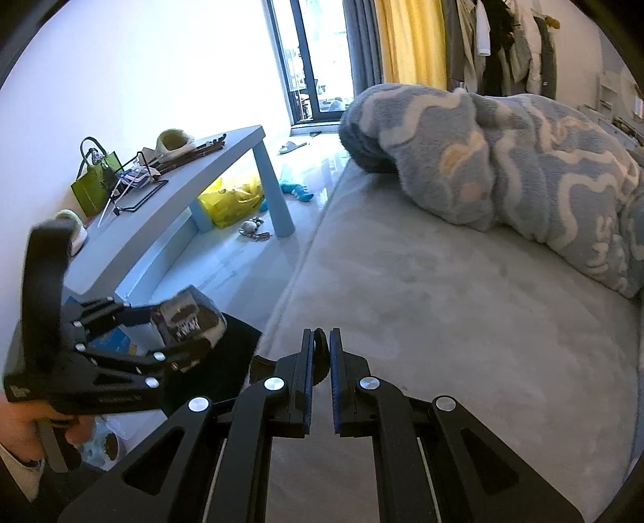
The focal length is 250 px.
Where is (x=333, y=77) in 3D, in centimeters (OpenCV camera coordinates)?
(10.9, -172.0, 169.2)

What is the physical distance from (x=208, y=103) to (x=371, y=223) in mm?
1356

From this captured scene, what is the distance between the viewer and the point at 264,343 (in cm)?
20.5

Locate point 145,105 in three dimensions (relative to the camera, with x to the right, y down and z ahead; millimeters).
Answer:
(-756, -713, 668)

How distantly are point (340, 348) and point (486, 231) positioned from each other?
0.261m

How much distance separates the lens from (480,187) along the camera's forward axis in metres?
0.208

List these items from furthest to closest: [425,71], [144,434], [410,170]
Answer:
[425,71]
[144,434]
[410,170]

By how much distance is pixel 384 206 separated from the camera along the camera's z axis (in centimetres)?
29.1

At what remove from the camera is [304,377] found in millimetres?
85

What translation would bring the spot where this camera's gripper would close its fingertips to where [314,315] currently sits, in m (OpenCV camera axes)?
(-0.007, 0.000, 0.075)

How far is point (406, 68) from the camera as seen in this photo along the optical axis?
3.830 ft

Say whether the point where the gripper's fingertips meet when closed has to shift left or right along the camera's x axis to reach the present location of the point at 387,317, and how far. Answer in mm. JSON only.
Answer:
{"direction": "right", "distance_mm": 50}

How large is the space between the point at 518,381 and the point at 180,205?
59.8cm

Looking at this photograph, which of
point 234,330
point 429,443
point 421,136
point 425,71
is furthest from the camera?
point 425,71

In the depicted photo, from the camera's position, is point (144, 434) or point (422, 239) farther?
point (144, 434)

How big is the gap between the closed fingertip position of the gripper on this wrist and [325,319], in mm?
68

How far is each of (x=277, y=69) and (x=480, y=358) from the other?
2.380m

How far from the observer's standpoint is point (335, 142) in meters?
1.698

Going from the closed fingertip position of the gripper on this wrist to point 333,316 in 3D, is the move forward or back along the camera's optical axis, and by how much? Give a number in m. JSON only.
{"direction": "forward", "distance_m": 0.069}

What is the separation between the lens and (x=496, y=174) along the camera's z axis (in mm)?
204

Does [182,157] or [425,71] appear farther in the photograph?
[425,71]

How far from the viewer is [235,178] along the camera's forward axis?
1138mm

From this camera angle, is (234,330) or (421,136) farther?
(234,330)

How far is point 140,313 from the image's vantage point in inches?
7.07

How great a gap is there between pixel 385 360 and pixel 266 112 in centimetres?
201.2

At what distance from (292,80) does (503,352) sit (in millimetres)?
2424

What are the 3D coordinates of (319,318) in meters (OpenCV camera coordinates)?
(-0.001, 0.038, 0.200)
